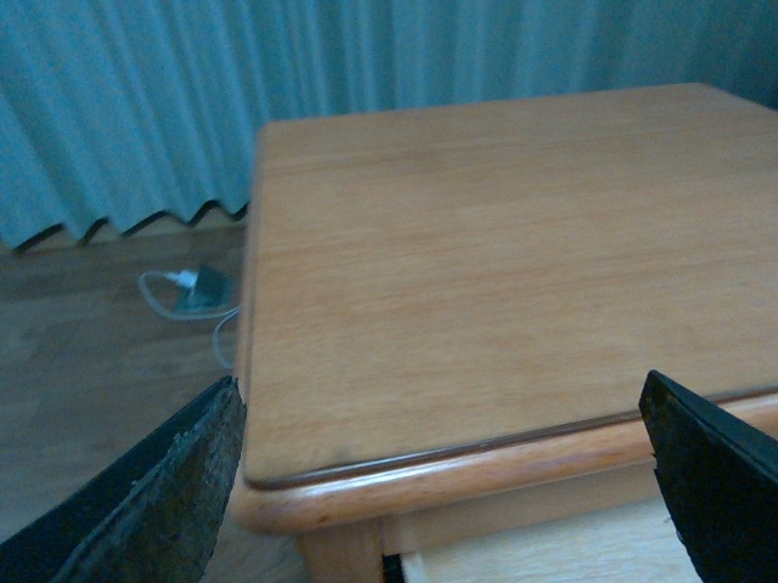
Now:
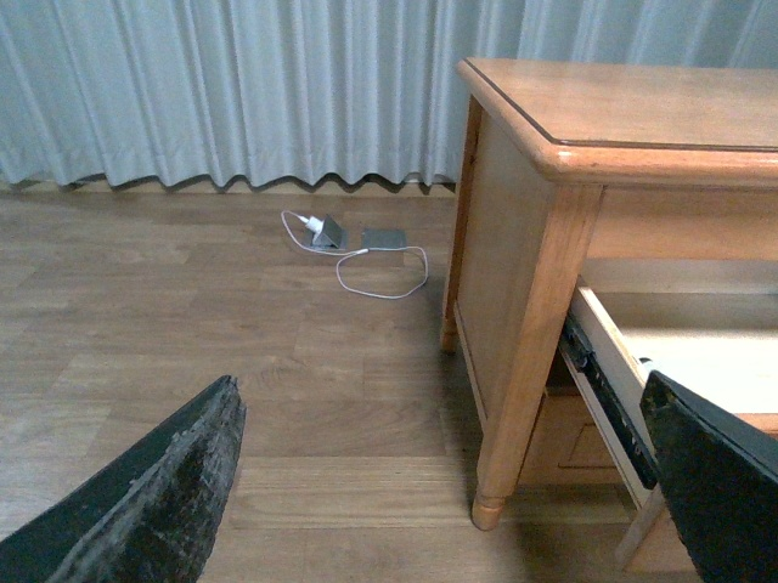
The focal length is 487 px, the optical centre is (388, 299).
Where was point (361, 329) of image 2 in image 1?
hidden
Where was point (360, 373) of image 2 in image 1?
hidden
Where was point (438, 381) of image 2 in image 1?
hidden
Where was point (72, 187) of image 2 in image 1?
out of view
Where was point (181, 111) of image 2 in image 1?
[4, 159]
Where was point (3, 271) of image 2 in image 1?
out of view
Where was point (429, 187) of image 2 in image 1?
hidden
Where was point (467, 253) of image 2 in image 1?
hidden
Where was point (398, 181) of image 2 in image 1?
hidden
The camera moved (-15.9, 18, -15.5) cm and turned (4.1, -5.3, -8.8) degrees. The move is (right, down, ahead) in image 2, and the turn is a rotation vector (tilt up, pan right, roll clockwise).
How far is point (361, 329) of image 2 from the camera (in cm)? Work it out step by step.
Match in image 1: hidden, so can't triangulate
Depth by eye ~ 101.6 cm
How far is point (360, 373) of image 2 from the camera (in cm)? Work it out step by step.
Match in image 1: hidden, so can't triangulate
Depth by eye ~ 90.2 cm
